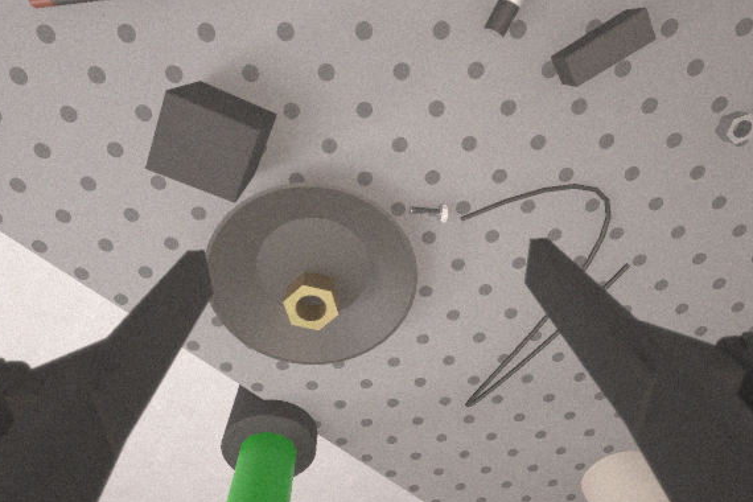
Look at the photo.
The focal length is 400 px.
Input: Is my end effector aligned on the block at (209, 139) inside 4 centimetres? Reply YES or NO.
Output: NO
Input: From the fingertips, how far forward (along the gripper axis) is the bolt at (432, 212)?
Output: 17.2 centimetres
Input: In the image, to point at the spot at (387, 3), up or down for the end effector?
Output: up
